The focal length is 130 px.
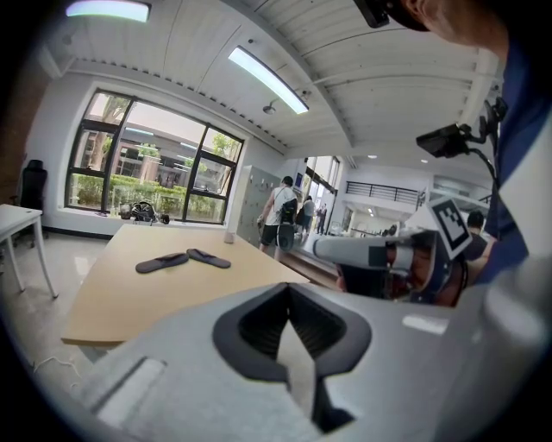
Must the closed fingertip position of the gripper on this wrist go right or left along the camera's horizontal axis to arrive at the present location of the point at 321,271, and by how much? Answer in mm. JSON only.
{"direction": "right", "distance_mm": 773}

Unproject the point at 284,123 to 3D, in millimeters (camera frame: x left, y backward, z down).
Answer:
(-89, -2315, -1955)

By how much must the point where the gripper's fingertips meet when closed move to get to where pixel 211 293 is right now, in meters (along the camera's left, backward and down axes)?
(0.260, -0.298, 0.229)

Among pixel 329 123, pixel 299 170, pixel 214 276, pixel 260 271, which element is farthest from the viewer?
pixel 299 170

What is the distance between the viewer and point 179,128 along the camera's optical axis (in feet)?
6.111

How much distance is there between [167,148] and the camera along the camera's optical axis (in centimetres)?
184.0

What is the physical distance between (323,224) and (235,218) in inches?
145.54

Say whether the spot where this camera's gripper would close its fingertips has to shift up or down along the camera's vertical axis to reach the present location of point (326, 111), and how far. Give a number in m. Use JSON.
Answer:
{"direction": "up", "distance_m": 1.782}

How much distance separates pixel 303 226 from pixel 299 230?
0.192m

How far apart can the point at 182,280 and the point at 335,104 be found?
8.080ft

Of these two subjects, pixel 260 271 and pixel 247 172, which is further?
pixel 247 172

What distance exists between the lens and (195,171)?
2315 millimetres

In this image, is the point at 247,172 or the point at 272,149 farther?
the point at 272,149

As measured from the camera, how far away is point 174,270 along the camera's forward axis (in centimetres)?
44.9

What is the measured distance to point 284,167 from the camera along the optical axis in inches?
143.45

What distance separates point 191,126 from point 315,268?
12.422ft

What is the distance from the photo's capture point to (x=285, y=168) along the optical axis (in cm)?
367.6

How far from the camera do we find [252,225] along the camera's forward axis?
280.3 centimetres

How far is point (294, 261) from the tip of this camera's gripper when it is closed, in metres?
2.554

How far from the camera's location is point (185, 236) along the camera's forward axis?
2.779 ft

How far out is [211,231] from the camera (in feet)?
3.712

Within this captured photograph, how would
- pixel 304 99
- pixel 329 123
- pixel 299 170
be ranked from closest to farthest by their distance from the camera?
1. pixel 304 99
2. pixel 329 123
3. pixel 299 170

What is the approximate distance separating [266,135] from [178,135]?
196.3 centimetres

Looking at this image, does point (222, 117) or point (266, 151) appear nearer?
point (222, 117)

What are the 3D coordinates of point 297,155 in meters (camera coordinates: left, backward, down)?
(-0.472, -3.157, -1.616)

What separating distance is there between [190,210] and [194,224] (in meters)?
0.351

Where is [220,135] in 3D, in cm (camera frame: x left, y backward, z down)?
(133.7, -247.8, -184.6)
